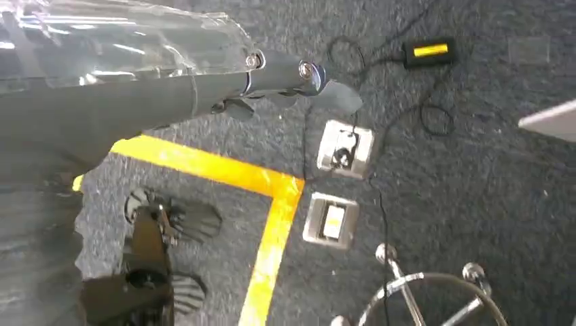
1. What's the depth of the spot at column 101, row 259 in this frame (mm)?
Around 738 mm.
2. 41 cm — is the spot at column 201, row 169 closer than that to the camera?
no
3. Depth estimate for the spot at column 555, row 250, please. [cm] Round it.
Its depth is about 68 cm.
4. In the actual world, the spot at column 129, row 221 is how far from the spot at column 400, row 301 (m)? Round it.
Approximately 0.69 m.
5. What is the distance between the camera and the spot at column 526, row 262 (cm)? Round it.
I'd estimate 68 cm.
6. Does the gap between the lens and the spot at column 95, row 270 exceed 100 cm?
no
